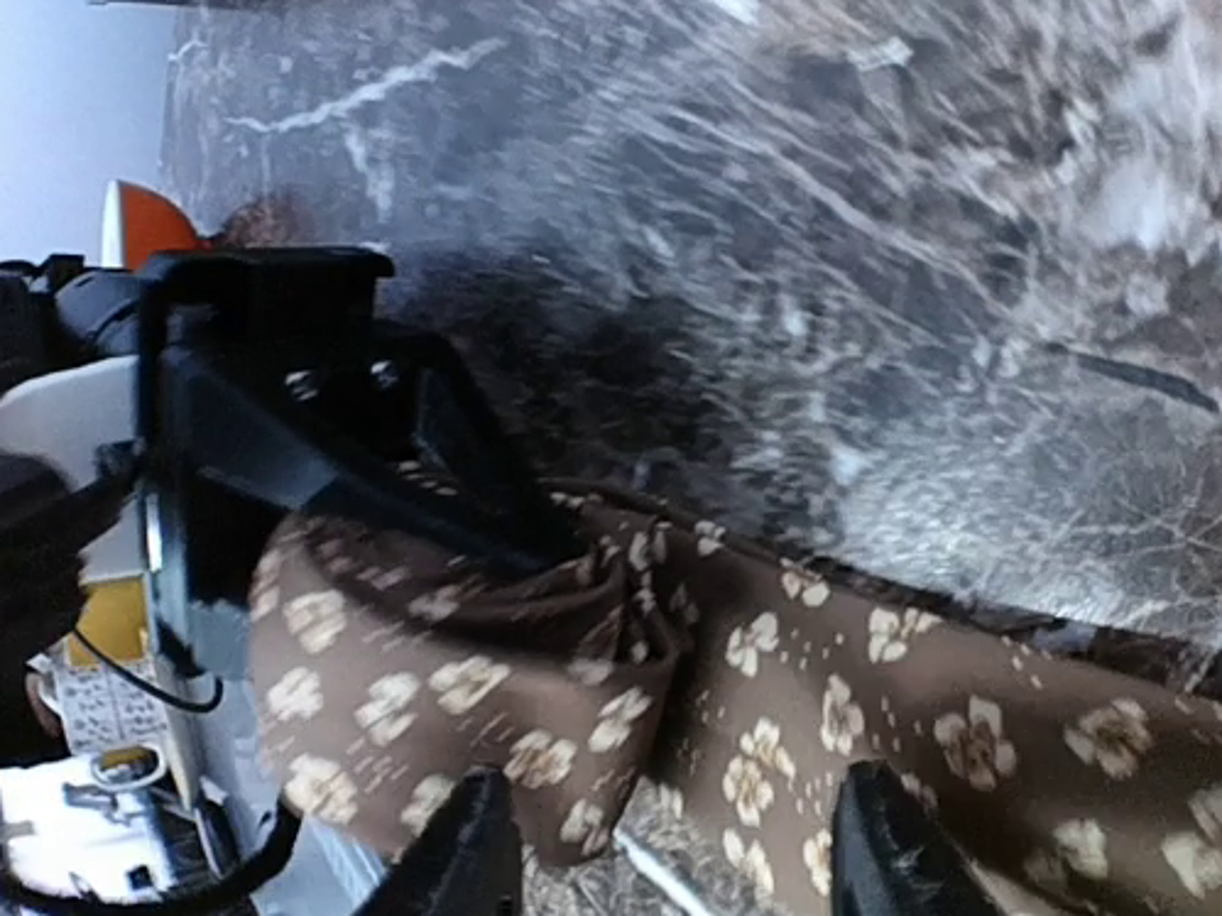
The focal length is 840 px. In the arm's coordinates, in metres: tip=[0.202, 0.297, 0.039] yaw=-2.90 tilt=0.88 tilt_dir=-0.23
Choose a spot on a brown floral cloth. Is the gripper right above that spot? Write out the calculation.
Brown floral cloth: pixel (1149, 824)
Going straight down, the gripper lands at: (814, 730)
Error right in the picture ≈ 0.050 m
Error up in the picture ≈ 0.005 m, ignoring height (the point only appears below the landing spot because of the viewpoint)
Picture right, in the arm's axes = (cos(yaw), sin(yaw)) = (cos(-2.90), sin(-2.90)) = (-0.971, -0.239)
Picture up, in the arm's axes = (-sin(yaw), cos(yaw)) = (0.239, -0.971)
Move = error right × picture right + error up × picture up = 0.050 × (-0.971, -0.239) + 0.005 × (0.239, -0.971) = (-0.047, -0.017) m
New position = tip + move = (0.202, 0.297) + (-0.047, -0.017) = (0.155, 0.280) m
Distance to move = √((-0.047)² + (-0.017)²) = 0.050 m
Lined up (within 0.02 m)? 0.050 ≥ 0.02, so no
